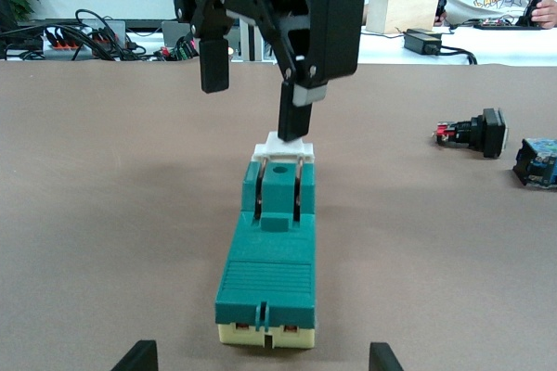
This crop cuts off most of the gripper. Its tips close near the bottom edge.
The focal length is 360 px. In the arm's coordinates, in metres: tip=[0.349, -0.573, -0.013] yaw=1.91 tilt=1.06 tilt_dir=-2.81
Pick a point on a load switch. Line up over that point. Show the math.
Load switch: pixel (269, 269)
Going straight down, the gripper lands at: (263, 362)
Gap right in the image ≈ 0.002 m
Gap up in the image ≈ 0.028 m
Image right, in the arm's axes = (cos(yaw), sin(yaw)) = (cos(1.91), sin(1.91)) = (-0.333, 0.943)
Image up, in the arm's axes = (-sin(yaw), cos(yaw)) = (-0.943, -0.333)
Move = gap right × image right + gap up × image up = 0.002 × (-0.333, 0.943) + 0.028 × (-0.943, -0.333) = (-0.027, -0.007) m
Goal = tip + move = (0.349, -0.573) + (-0.027, -0.007) = (0.322, -0.580) m
Distance to move = √((-0.027)² + (-0.007)²) = 0.028 m
Lined up to begin with (within 0.02 m)? 0.028 ≥ 0.02, so no
